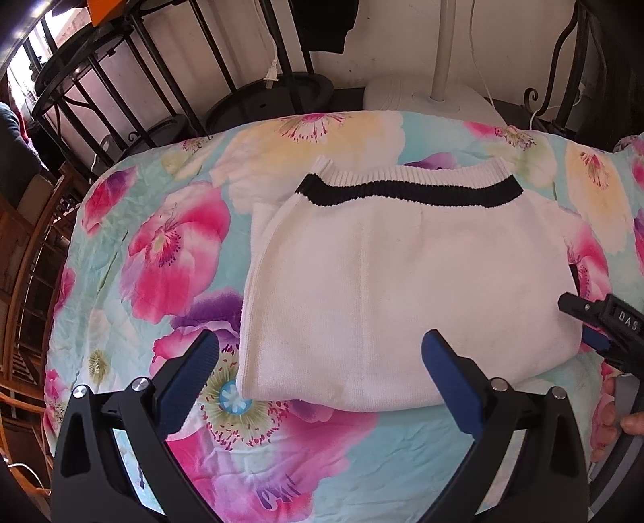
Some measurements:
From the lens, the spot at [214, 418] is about 18.7 centimeters away.
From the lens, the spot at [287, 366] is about 17.8 centimeters away.
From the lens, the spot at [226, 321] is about 23.0 centimeters away.
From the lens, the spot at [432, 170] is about 24.2 centimeters away.
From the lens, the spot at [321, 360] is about 18.5 centimeters away.
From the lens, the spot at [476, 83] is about 47.7 centimeters away.
